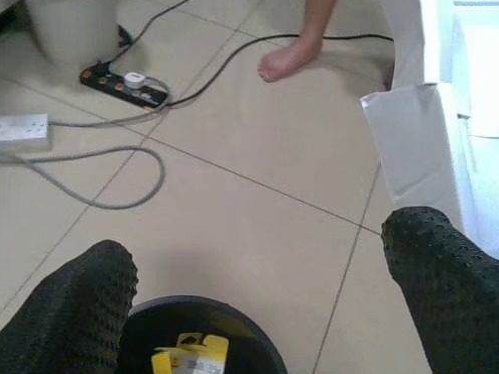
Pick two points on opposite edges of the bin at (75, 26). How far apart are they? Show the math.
True size ~ 20.8 cm
Edges: (33, 26), (117, 26)
Apparent size = 117 - 33 = 84 px
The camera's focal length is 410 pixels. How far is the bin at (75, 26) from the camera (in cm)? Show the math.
Distance = focal length * true size / apparent size = 410 * 20.8 / 84 = 101.5 cm
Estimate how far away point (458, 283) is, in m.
0.073
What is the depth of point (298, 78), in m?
1.217
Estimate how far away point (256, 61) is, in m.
1.236
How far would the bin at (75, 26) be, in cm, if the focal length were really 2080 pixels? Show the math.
Distance = focal length * true size / apparent size = 2080 * 20.8 / 84 = 515.0 cm
